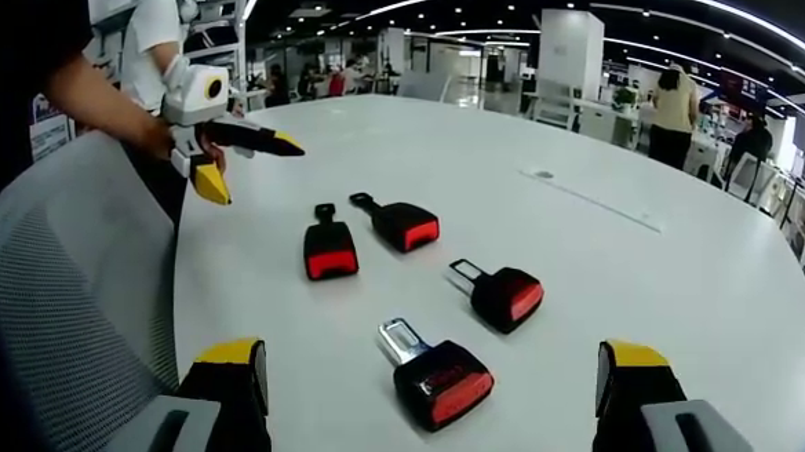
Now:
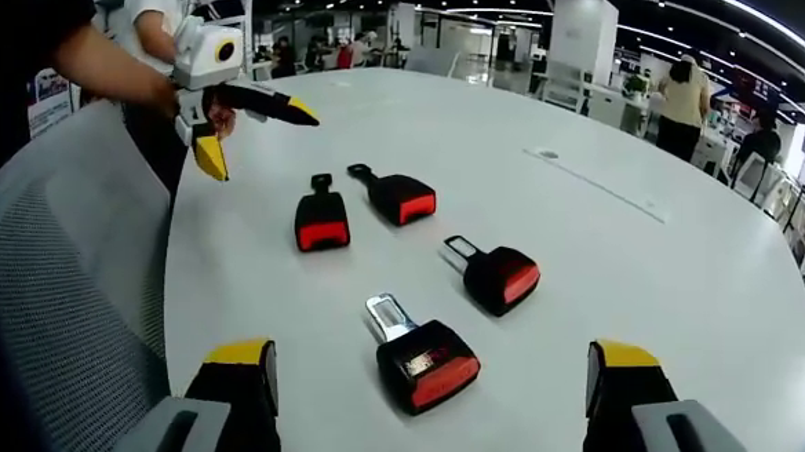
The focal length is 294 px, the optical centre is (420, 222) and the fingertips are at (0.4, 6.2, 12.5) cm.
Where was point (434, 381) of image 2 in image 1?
[451, 398]
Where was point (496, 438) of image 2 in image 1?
[512, 449]
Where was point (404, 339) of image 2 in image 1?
[419, 360]
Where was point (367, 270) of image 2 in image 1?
[376, 296]
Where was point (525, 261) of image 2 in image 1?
[529, 279]
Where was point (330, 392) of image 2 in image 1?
[348, 414]
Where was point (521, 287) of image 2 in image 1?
[527, 304]
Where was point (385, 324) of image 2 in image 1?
[399, 347]
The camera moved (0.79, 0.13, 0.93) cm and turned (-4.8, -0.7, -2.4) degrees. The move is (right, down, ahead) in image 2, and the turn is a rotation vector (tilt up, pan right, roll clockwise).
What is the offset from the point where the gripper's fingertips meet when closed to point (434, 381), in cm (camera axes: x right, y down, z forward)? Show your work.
Same point in image 1: (451, 398)
Lens distortion: too large to triangulate
Depth ≈ 14.4 cm
Right of the camera ≈ 0.7 cm
Down from the camera ≈ 8.7 cm
Offset = (right, down, depth) − fingertips = (0.7, 8.7, 14.4) − (0.4, 6.2, 12.5) = (0.3, 2.5, 1.9) cm
Between the fingers? no
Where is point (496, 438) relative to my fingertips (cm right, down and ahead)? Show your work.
Same point in image 1: (512, 449)
Lens distortion: too large to triangulate
Depth ≈ 13.4 cm
Right of the camera ≈ 4.5 cm
Down from the camera ≈ 12.7 cm
Offset = (right, down, depth) − fingertips = (4.5, 12.7, 13.4) − (0.4, 6.2, 12.5) = (4.1, 6.5, 0.9) cm
Between the fingers? no
